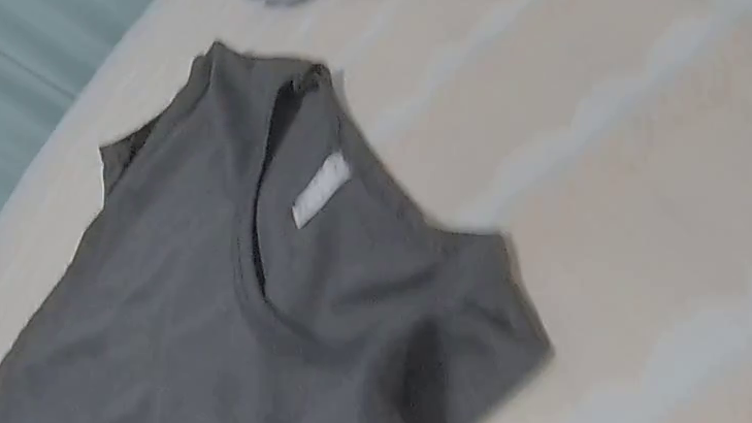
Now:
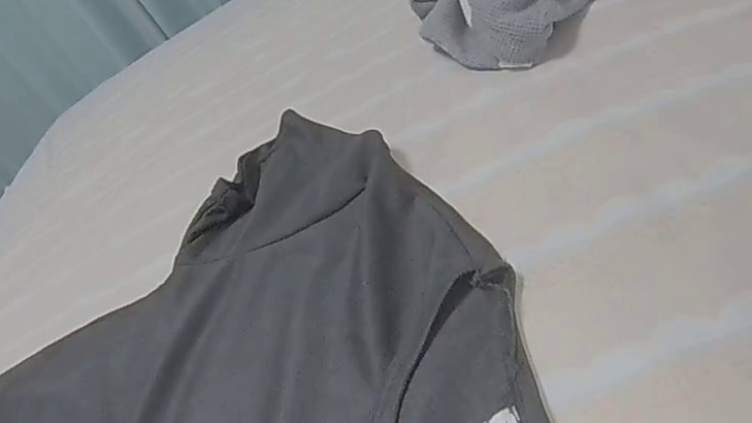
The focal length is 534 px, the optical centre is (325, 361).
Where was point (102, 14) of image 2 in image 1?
[11, 101]
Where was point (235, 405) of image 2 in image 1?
[129, 419]
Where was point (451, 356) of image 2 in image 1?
[295, 288]
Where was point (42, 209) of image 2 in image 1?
out of view
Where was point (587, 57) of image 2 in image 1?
out of view
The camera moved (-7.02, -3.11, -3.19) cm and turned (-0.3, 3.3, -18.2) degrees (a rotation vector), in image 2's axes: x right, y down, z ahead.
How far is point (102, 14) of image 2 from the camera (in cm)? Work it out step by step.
In image 1: (11, 101)
Lens distortion: too large to triangulate
Depth by eye ≈ 141.7 cm
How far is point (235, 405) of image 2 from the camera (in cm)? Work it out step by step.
In image 1: (129, 419)
Lens distortion: too large to triangulate
Depth by eye ≈ 28.8 cm
